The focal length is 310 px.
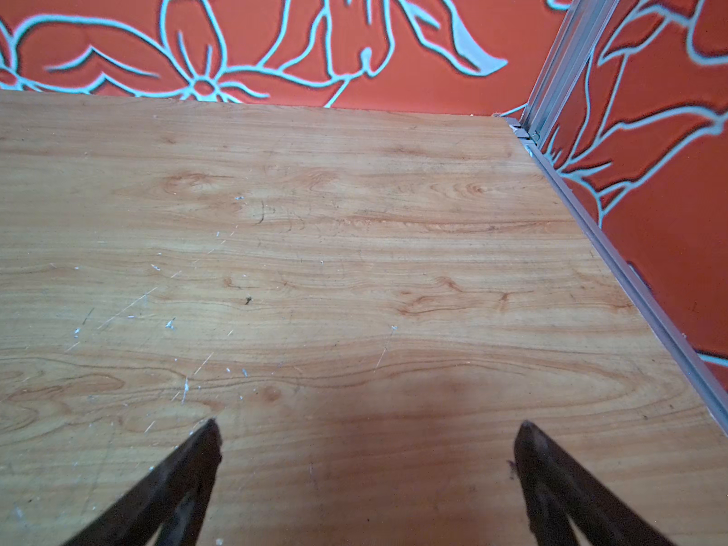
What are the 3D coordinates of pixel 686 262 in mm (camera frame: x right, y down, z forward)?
(289, -9, 271)

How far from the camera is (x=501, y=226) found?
0.893 ft

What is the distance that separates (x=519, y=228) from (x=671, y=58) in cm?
20.9

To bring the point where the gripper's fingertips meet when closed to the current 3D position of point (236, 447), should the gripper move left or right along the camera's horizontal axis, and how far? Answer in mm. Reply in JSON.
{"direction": "left", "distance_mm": 64}

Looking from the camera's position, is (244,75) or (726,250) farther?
(244,75)

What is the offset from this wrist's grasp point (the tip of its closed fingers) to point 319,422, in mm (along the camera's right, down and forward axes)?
(-24, 27, 71)

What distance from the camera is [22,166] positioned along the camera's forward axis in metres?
0.274

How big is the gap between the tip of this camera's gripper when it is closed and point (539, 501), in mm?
50

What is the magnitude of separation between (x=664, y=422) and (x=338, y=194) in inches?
10.67

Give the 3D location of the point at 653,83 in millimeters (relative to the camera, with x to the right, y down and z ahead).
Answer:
(286, -175, 293)

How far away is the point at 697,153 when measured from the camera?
0.259m

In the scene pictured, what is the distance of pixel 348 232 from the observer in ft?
0.833

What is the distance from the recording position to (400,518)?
144mm

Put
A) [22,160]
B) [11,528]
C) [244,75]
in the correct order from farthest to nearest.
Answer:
[244,75] → [22,160] → [11,528]

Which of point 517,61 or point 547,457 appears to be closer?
point 547,457

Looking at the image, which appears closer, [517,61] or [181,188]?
[181,188]

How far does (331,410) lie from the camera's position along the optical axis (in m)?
0.171

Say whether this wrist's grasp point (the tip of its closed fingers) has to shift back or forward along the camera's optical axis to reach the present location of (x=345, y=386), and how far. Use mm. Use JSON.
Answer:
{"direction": "forward", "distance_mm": 83}

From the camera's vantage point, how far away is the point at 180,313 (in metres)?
0.198

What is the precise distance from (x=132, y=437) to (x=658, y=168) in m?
0.457

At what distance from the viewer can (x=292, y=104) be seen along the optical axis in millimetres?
416

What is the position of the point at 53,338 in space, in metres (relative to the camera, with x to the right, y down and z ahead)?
(-0.181, 0.036, 0.182)

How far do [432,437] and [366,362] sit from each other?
0.172 ft

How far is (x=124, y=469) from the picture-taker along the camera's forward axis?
0.148m

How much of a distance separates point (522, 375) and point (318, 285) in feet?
0.471

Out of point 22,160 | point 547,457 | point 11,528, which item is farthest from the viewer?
point 22,160

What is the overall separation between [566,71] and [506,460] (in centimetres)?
44.3
